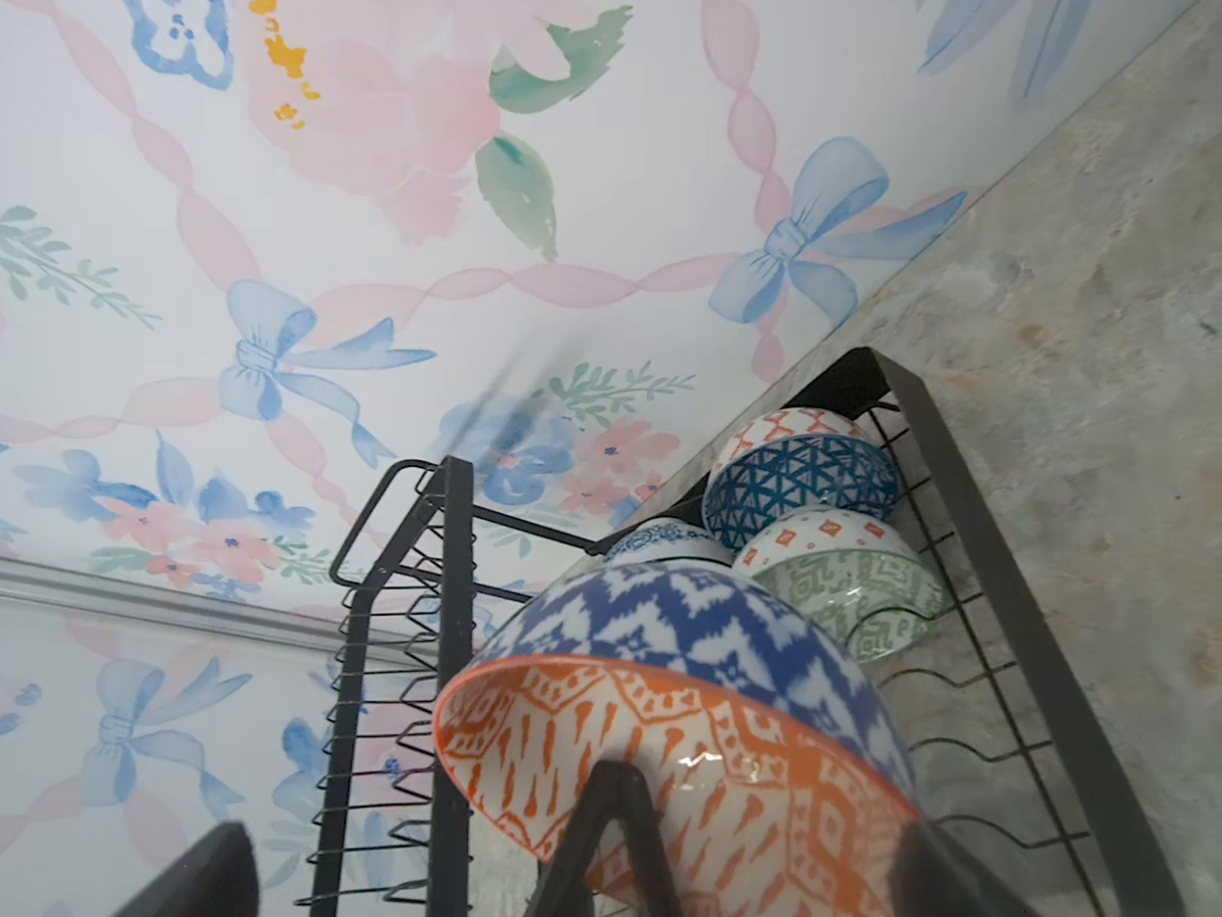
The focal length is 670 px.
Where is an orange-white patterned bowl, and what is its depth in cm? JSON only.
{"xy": [790, 875], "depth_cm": 19.6}
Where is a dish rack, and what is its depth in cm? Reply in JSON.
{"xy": [1024, 783], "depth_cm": 33.2}
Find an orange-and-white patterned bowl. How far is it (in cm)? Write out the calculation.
Location: (783, 423)
Opposite edges: (718, 453), (846, 418)
Span in pixels = sqrt((846 - 718)**2 + (453 - 418)**2) = 133 px
Physical span ~ 7.5 cm
Depth = focal length * physical span / span in pixels = 670 * 7.5 / 133 = 37.8 cm
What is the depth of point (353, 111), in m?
0.402
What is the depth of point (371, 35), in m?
0.371
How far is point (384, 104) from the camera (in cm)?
40.0
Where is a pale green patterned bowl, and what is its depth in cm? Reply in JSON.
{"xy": [871, 595], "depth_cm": 41.1}
